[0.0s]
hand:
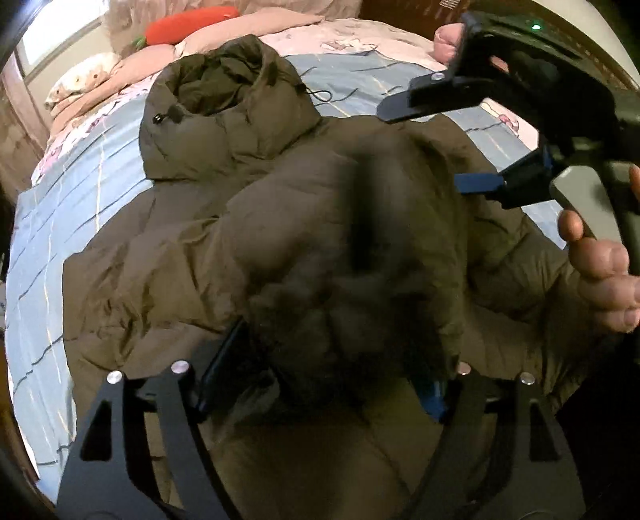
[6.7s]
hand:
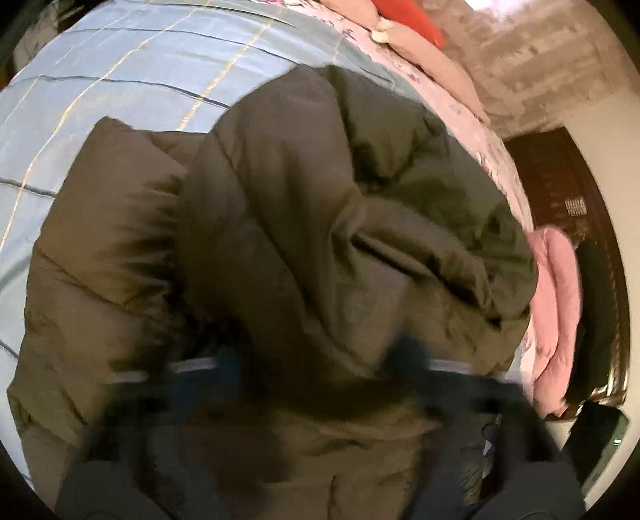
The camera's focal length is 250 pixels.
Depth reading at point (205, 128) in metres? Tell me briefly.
Around 0.198m.
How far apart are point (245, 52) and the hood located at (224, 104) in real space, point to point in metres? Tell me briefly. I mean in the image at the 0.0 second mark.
Looks like 0.109m.
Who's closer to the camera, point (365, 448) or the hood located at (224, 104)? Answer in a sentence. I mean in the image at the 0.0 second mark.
That would be point (365, 448).
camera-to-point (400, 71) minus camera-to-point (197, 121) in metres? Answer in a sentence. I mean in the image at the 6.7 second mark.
Point (400, 71) sits 0.374m further back.
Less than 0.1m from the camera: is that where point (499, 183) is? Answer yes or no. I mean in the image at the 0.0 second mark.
No.
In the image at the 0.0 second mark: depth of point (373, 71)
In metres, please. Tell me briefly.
About 0.495m from the camera.
